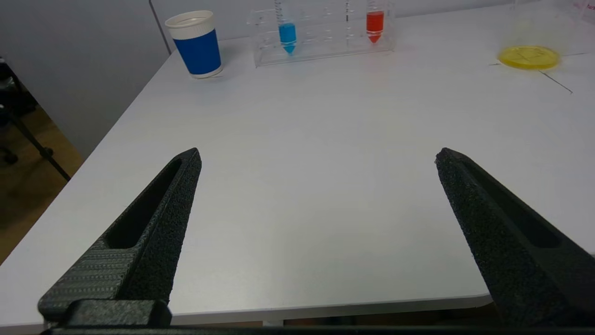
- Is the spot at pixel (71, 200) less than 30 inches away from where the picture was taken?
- yes
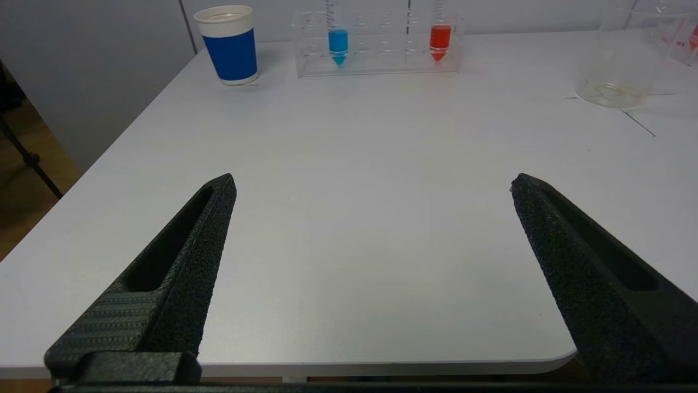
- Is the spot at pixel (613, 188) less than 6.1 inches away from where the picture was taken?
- no
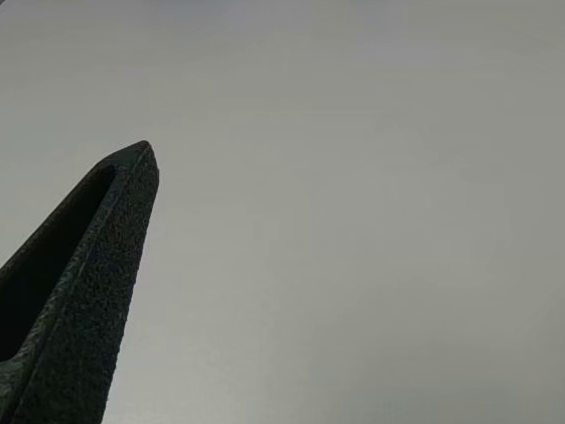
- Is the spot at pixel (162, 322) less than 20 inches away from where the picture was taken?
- yes
